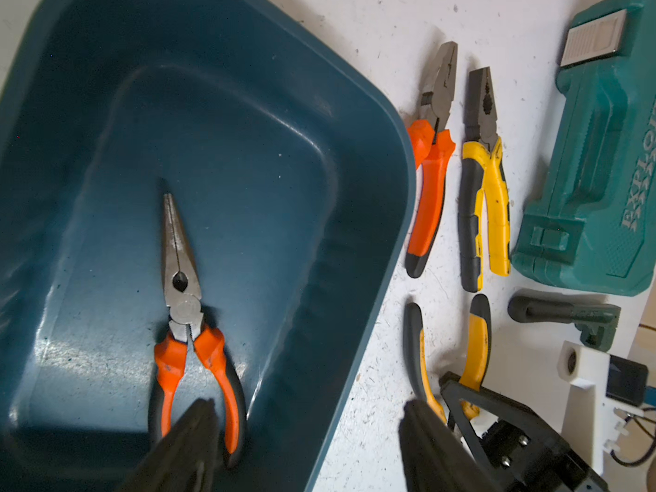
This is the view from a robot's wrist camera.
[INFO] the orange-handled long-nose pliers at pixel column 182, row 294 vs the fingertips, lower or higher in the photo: higher
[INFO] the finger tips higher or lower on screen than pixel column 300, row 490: higher
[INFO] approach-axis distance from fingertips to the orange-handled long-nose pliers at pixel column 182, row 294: 0.08 metres
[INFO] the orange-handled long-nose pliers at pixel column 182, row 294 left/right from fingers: 0.07 metres to the left
